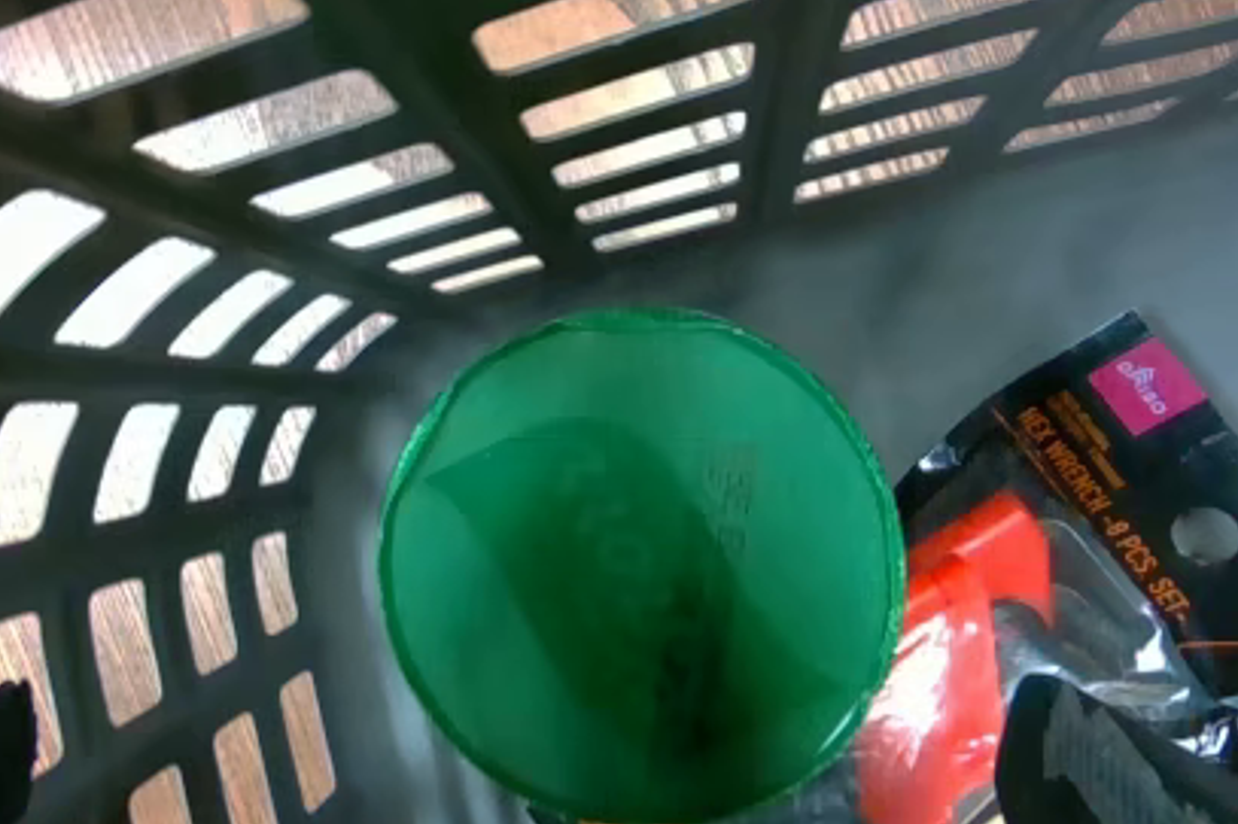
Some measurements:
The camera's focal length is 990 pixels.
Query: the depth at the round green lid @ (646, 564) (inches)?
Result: Its depth is about 5.0 inches.
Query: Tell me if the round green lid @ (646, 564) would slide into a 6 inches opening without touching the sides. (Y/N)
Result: Y.
